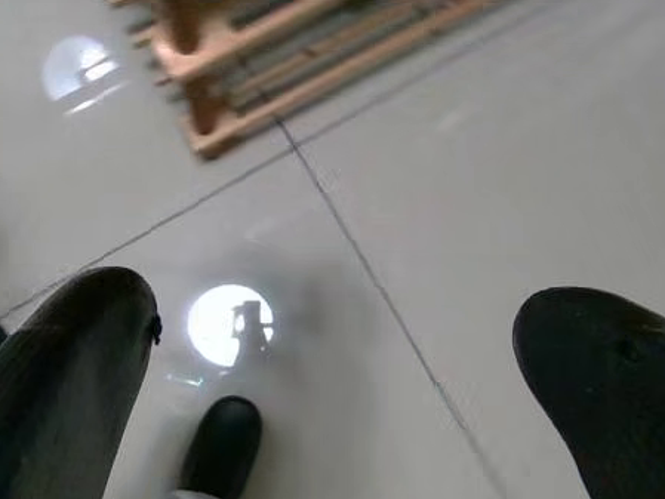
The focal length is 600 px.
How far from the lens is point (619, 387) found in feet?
0.254

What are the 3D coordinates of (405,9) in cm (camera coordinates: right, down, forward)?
(8.0, -26.9, 66.0)

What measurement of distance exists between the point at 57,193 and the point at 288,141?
0.269 metres

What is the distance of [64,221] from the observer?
638 millimetres

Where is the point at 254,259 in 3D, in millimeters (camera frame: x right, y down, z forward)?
(-90, 11, 658)

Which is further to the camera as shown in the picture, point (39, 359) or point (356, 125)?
point (356, 125)

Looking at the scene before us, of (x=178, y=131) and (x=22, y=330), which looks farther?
(x=178, y=131)

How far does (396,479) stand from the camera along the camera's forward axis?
64.9 centimetres

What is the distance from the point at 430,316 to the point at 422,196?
13.7 centimetres

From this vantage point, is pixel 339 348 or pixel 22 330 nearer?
pixel 22 330

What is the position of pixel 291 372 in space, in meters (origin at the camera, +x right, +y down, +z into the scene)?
(-0.047, 0.136, 0.650)

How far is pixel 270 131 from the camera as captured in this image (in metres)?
0.673

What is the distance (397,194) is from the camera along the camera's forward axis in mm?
679

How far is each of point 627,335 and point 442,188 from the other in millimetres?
618

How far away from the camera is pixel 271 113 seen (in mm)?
630

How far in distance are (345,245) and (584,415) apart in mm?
583

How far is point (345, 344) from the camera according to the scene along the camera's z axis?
659mm

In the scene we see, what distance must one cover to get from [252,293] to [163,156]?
18.7 cm

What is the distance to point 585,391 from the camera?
0.085 metres

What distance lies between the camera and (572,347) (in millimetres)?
87

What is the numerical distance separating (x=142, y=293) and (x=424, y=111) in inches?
24.86
